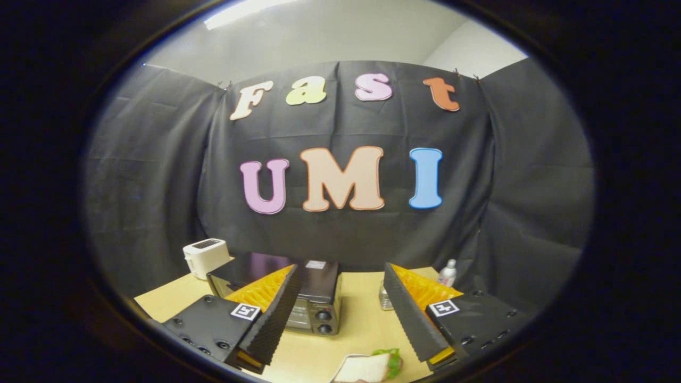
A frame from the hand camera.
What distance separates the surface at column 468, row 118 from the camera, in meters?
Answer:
Its depth is about 0.649 meters.
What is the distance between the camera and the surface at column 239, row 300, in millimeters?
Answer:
That's 75 millimeters.
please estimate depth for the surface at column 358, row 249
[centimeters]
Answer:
I'd estimate 76.7 centimeters.
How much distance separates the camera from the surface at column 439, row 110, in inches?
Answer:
I'd estimate 26.3 inches.
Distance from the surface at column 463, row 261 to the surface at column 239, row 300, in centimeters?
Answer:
approx 105.8 centimeters
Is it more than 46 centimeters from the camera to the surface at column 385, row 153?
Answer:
yes
